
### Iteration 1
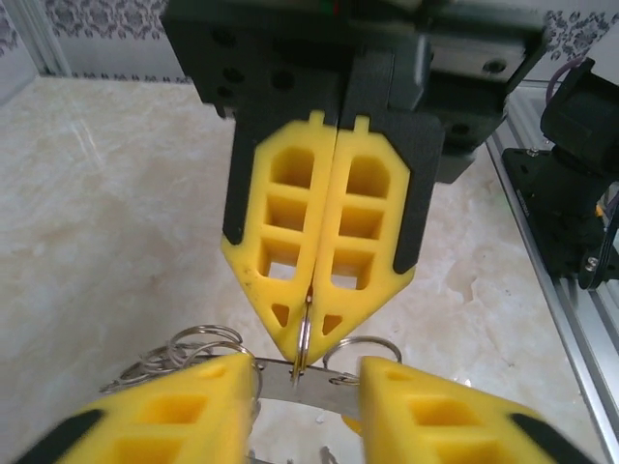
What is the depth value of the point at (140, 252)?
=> 37.6 centimetres

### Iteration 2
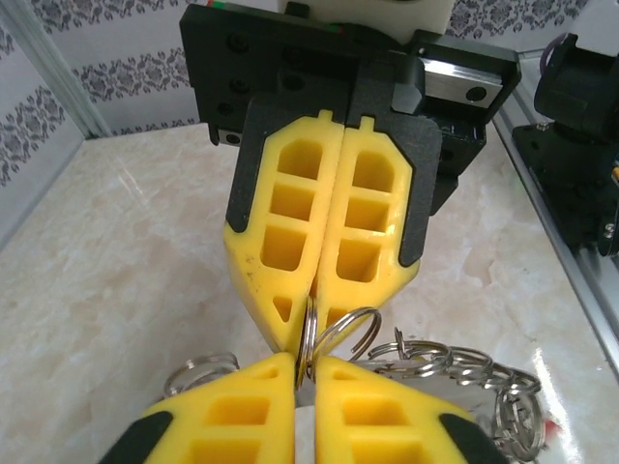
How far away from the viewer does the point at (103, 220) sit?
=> 54.6 centimetres

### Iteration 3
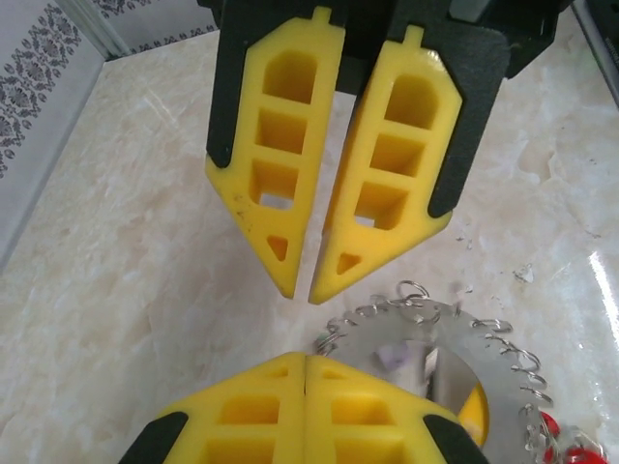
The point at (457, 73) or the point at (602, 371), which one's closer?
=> the point at (457, 73)

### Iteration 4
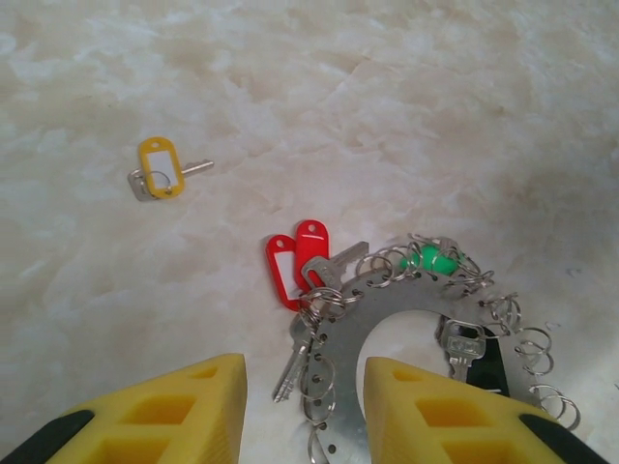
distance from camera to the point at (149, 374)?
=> 19.2 centimetres
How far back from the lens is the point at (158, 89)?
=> 27.0 centimetres
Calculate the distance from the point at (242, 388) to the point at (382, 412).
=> 3.3 centimetres
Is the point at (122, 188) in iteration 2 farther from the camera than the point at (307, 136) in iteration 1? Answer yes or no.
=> yes
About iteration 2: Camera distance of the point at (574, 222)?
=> 37.3 centimetres
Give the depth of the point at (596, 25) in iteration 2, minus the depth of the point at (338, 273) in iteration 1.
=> 20.6 centimetres
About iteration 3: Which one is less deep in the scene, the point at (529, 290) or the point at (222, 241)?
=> the point at (529, 290)
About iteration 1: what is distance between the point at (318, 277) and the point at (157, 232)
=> 33.5 centimetres
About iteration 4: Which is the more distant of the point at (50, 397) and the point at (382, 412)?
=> the point at (50, 397)
